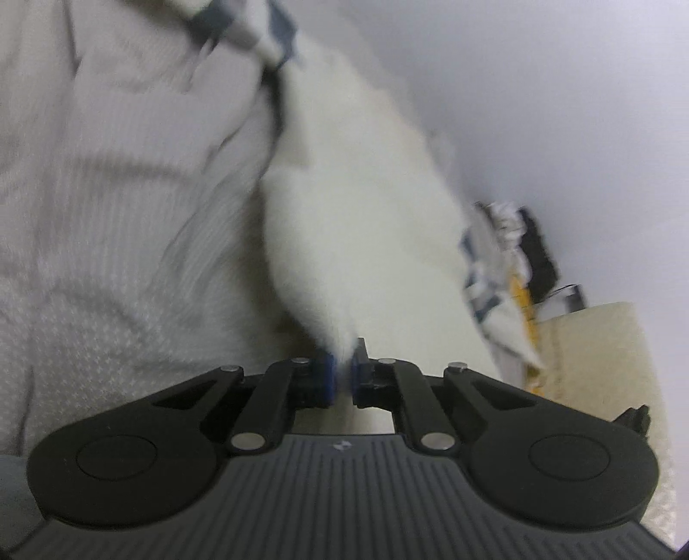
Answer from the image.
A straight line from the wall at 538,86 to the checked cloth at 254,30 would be 1262mm long.
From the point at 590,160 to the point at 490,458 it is 1600mm.
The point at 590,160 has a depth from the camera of 1082mm.
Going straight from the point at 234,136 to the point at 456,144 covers 1279mm.
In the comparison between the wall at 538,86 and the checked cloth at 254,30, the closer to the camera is the checked cloth.
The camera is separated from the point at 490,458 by 52mm.
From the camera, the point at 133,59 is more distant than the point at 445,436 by 101mm.
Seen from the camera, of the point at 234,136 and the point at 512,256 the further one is the point at 512,256.
